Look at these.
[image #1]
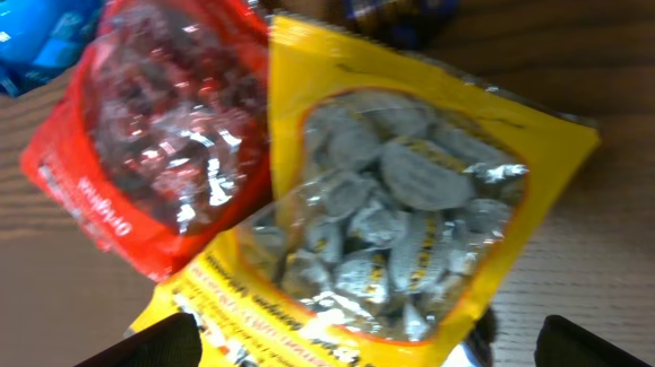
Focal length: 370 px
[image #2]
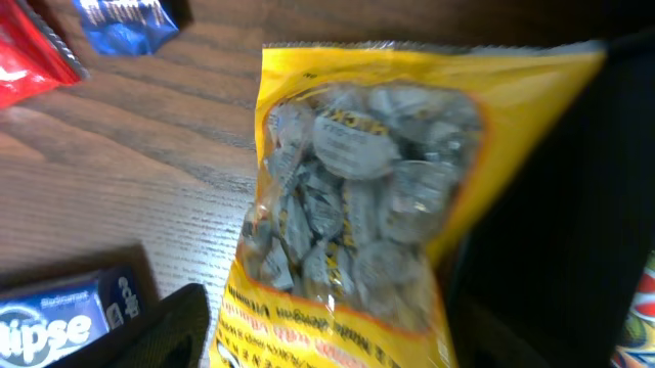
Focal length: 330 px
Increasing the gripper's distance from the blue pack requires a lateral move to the right.
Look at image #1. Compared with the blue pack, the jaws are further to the right in the image.
